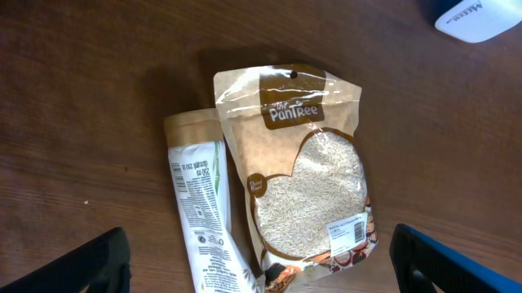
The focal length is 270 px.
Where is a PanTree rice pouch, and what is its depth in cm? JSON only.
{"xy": [287, 105], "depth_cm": 27.3}
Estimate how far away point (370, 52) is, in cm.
32.3
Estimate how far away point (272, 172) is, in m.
0.265
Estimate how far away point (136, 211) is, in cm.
24.1
